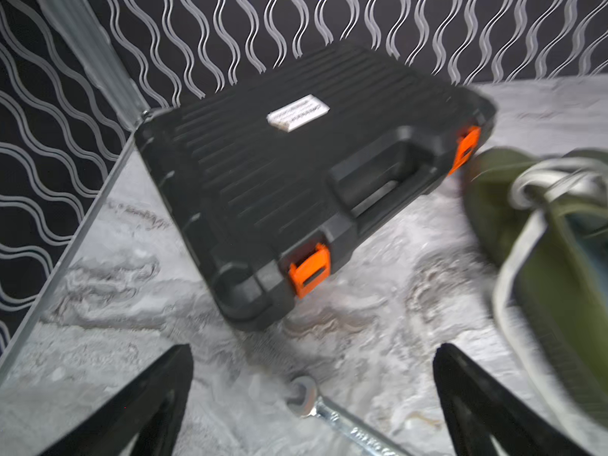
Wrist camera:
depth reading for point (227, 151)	26.6 centimeters.
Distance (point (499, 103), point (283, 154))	39.6 centimeters.
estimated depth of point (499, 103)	40.3 centimeters.
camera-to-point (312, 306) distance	25.5 centimeters.
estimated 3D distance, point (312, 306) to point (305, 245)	7.7 centimeters.
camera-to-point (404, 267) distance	26.7 centimeters.
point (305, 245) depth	20.5 centimeters.
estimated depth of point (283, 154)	25.8 centimeters.
